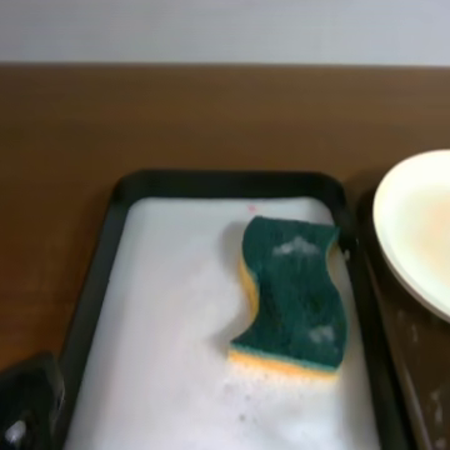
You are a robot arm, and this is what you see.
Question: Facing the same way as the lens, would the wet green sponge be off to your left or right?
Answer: Right.

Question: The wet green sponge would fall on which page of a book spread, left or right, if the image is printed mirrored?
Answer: Left.

